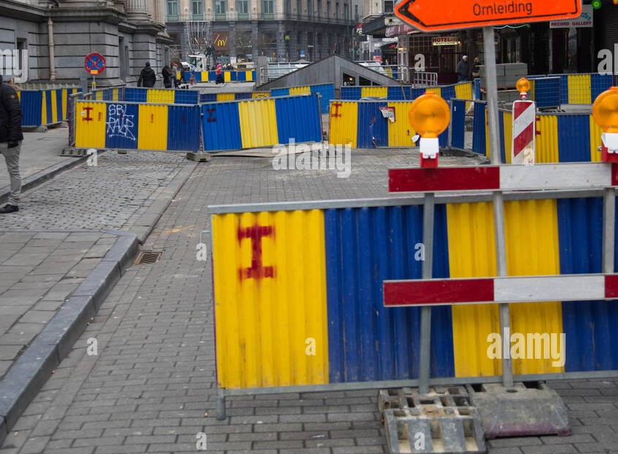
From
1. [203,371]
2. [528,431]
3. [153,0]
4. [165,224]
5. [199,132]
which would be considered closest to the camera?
[528,431]

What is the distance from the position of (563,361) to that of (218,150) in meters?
14.9

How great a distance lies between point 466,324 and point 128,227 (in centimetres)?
689

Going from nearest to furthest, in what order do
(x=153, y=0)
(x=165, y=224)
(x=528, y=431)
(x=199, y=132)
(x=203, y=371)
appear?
(x=528, y=431) < (x=203, y=371) < (x=165, y=224) < (x=199, y=132) < (x=153, y=0)

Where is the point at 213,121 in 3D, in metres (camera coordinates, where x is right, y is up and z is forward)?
(-2.04, 2.26, 19.15)

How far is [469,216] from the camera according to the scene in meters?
4.79

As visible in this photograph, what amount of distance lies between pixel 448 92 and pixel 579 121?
625 inches

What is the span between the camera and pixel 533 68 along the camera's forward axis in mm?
42397

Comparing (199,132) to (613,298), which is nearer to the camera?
(613,298)

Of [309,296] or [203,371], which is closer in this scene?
[309,296]

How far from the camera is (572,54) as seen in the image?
3678 cm

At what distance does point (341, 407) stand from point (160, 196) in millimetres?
9038

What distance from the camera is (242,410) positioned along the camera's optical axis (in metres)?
5.13

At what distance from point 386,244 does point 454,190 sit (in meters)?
0.48

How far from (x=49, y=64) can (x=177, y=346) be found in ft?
102

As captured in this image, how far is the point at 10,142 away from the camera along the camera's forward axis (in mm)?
12008

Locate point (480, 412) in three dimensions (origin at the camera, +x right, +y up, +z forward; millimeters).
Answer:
(881, -957, 4675)

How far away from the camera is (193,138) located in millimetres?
19182

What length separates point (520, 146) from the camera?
599cm

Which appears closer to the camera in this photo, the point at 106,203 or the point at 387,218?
the point at 387,218

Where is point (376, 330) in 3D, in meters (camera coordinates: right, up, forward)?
(0.36, -0.55, 4.83)

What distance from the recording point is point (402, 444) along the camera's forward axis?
4477 millimetres

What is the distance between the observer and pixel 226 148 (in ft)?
63.1
